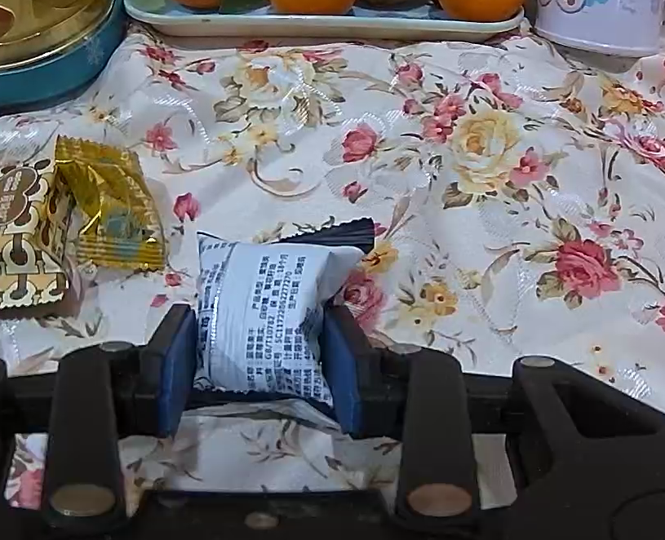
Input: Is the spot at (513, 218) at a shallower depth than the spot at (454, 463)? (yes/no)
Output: no
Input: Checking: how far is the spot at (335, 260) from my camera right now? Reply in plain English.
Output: I'd estimate 0.142 meters.
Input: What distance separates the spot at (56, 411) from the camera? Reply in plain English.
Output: Somewhere near 0.074 meters.
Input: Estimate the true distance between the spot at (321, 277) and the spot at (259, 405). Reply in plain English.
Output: Just about 0.042 meters.
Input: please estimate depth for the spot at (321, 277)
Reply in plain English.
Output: Approximately 0.137 meters.
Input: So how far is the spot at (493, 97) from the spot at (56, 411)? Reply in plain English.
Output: Close to 0.199 meters.
